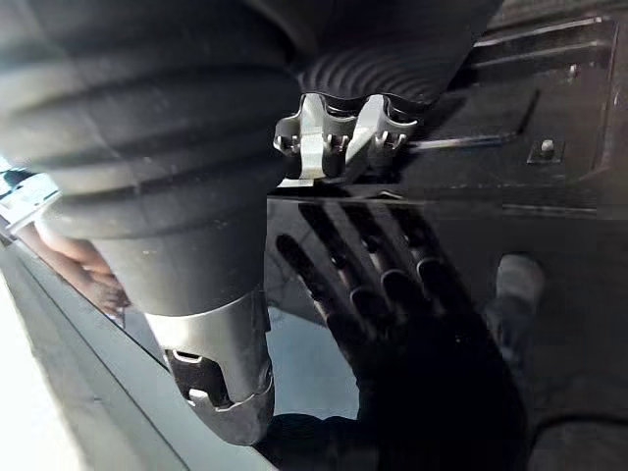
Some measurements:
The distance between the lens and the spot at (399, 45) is 6.2 cm.
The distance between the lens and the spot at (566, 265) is 11.5 cm.
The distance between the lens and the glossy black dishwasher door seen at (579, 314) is 10.8 cm.
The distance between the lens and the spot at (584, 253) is 11.3 cm.
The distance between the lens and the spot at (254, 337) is 7.6 cm.
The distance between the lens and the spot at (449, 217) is 14.0 cm.
